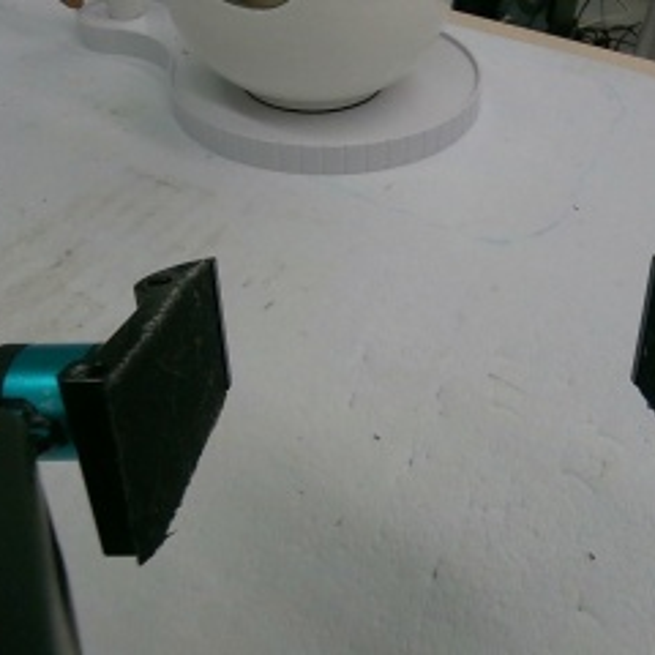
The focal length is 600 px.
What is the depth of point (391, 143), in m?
0.273
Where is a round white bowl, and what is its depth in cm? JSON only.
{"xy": [309, 53], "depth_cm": 24.7}
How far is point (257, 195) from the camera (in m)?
0.263
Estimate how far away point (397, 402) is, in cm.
19.0
